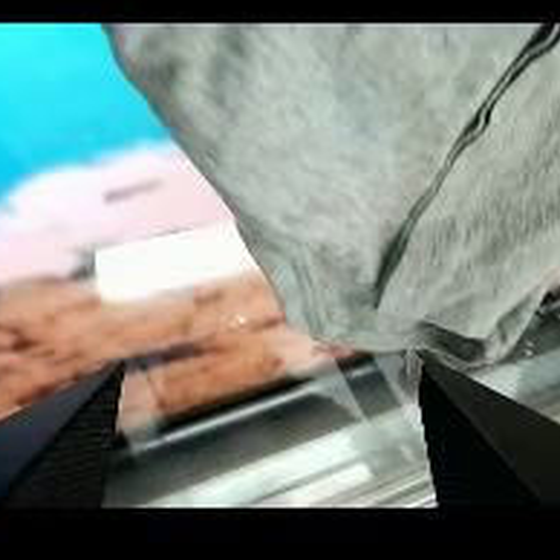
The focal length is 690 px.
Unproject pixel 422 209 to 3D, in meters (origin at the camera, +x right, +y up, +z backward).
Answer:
(0.056, 0.028, -0.272)

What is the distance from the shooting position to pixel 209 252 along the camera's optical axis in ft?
0.80

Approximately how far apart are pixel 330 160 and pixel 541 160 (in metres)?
0.11

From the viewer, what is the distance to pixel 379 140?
0.24m

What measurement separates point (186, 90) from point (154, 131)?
0.02 m

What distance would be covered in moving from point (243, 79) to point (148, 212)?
0.05m

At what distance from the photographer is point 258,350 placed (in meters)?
0.29

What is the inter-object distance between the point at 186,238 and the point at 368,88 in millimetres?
77

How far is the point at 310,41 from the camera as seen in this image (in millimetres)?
200

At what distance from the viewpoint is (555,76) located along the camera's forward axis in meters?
0.26

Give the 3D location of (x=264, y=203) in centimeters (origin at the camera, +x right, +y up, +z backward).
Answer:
(-0.5, 2.6, -23.4)

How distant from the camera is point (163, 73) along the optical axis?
18.8 centimetres

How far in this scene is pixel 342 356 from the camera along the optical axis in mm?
326

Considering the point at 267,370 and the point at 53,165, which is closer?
the point at 53,165

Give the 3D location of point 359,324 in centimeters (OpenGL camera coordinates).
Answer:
(3.4, -1.9, -29.8)

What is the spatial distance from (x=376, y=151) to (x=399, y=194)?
2.6cm

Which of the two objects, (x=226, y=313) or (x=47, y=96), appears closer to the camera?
(x=47, y=96)

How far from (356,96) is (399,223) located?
0.217 feet

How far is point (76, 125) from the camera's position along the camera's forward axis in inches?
7.42

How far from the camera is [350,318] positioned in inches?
11.53
